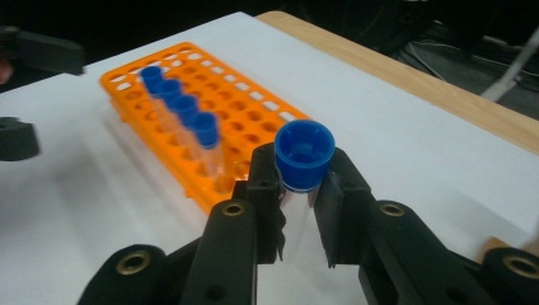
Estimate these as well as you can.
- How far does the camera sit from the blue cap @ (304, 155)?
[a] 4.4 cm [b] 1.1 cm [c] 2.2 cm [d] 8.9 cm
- d
